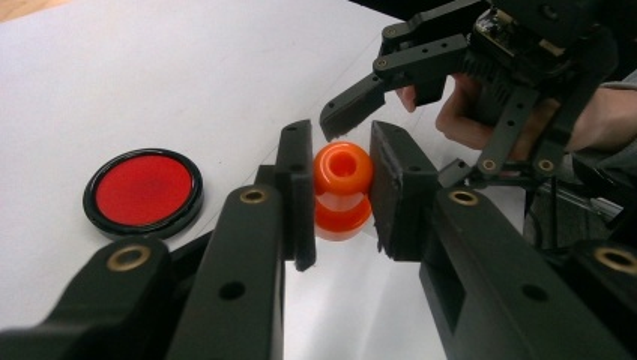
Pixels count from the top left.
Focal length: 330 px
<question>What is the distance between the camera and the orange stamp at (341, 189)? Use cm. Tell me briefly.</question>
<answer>Close to 10.1 centimetres.</answer>
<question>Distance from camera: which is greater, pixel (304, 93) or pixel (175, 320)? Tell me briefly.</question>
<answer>My answer is pixel (304, 93).</answer>
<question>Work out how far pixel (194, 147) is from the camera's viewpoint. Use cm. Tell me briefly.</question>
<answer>I'd say 24.9 centimetres.</answer>
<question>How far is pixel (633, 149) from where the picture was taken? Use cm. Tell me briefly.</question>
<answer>It's 20.6 centimetres away.</answer>
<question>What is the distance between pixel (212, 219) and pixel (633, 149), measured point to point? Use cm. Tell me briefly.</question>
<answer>Around 27.3 centimetres.</answer>
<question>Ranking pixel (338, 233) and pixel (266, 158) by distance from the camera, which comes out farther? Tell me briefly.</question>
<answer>Pixel (266, 158) lies farther out.</answer>
